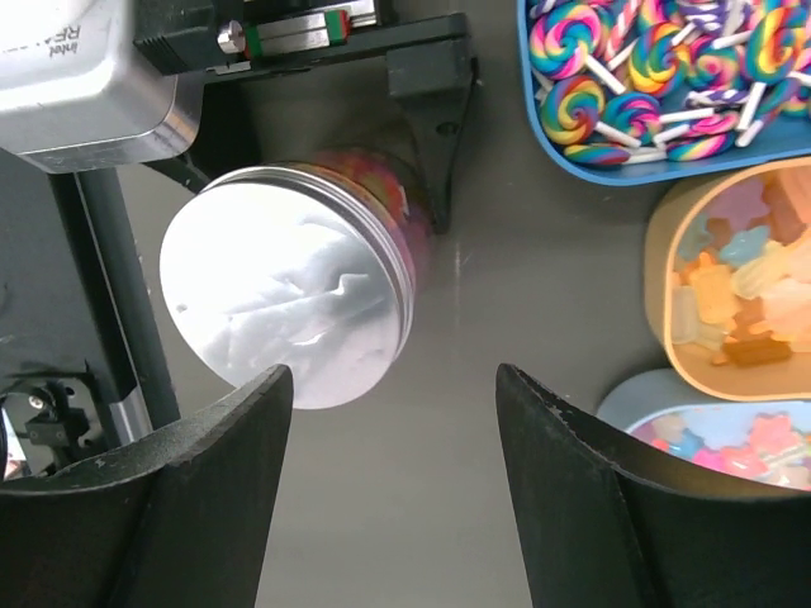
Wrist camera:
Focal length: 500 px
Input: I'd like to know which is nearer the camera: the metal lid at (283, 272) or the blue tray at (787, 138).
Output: metal lid
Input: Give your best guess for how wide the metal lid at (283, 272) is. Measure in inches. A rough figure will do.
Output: 3
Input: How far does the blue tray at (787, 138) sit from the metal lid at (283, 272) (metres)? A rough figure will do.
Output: 0.20
